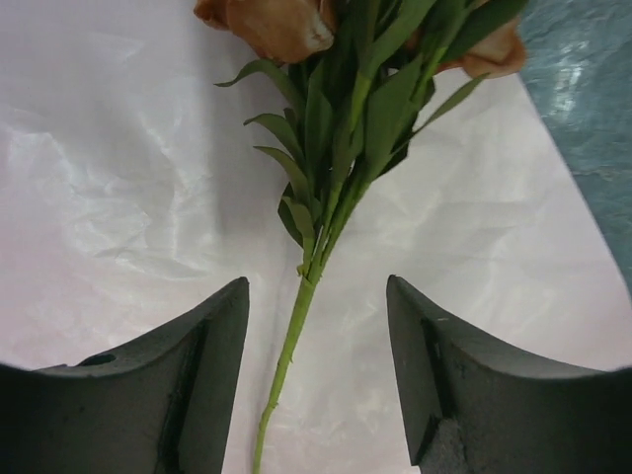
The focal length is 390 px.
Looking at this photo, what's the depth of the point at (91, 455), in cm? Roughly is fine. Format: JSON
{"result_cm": 5}
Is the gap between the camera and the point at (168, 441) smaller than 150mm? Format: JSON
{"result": true}
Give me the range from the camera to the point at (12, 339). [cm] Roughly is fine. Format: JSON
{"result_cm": 19}
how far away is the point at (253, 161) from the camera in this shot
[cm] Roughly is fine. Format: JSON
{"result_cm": 16}
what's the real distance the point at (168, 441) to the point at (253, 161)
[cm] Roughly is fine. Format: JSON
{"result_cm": 11}
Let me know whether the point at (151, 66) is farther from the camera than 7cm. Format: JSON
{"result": true}
